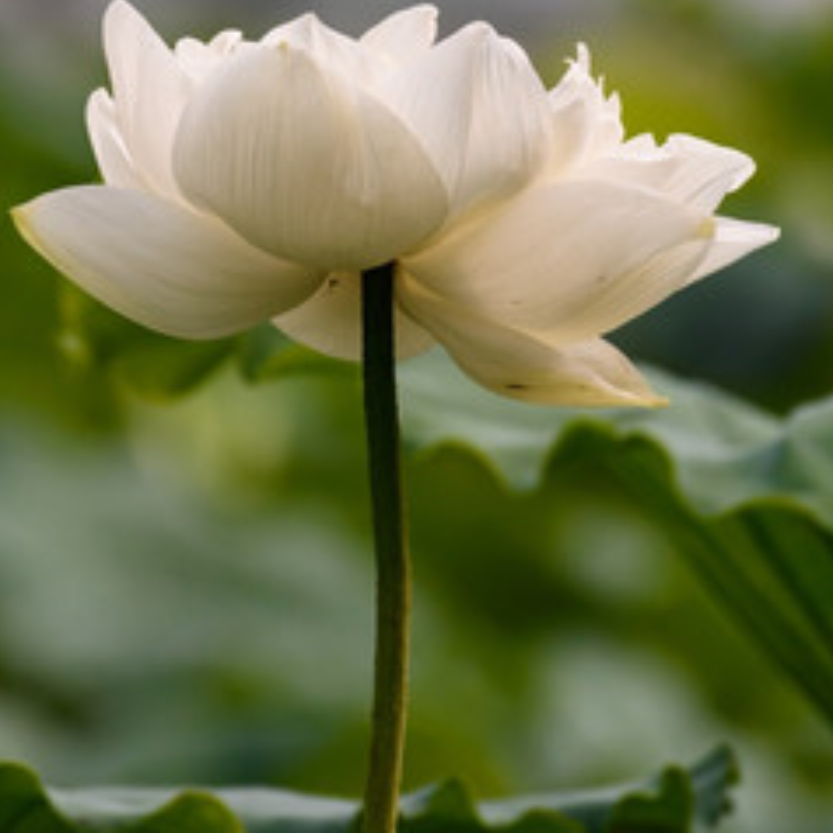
Query: Set the gripper width for the pink-tinged petal near (568, 257): how wide is it? Roughly is fine.
Result: 41 millimetres
Query: From end to end, how long is the white lotus flower? Roughly is fine.
Result: 199 millimetres
Query: Please determine how far apart the pink-tinged petal near (568, 257) and the white lotus flower near (386, 190) are. Roughly is fine.
Result: 54 millimetres
